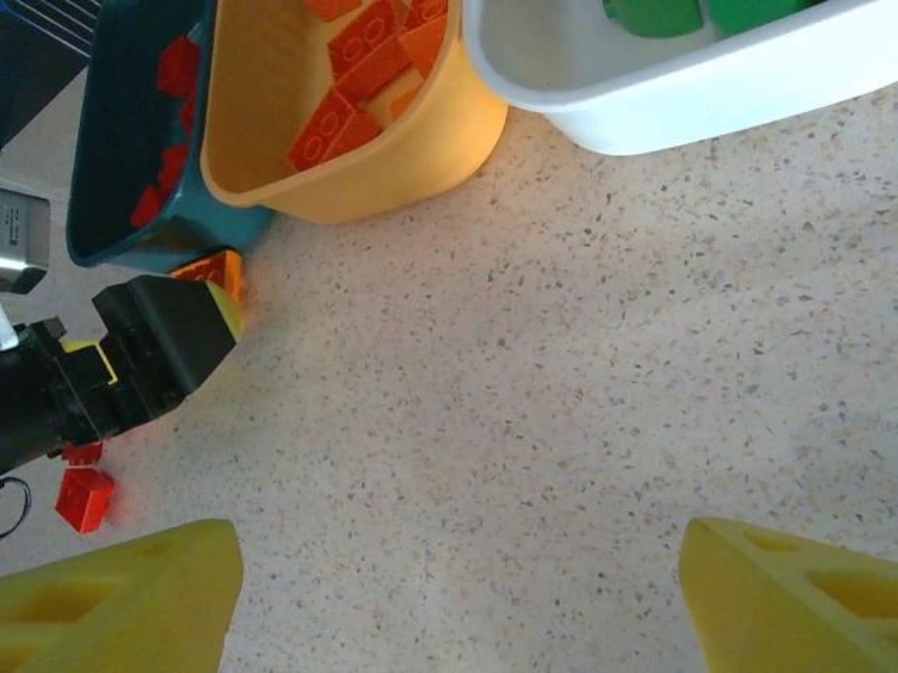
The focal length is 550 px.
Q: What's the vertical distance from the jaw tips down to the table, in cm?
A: approx. 12.6 cm
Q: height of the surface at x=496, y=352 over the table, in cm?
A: approx. 0.0 cm
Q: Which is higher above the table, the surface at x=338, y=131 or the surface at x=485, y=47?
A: the surface at x=485, y=47
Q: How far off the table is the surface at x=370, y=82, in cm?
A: approx. 1.6 cm
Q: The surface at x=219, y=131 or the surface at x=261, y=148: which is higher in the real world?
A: the surface at x=219, y=131
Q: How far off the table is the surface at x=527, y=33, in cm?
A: approx. 3.2 cm
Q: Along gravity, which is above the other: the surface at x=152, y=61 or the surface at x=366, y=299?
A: the surface at x=152, y=61
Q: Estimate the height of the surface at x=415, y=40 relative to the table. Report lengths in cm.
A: approx. 3.9 cm
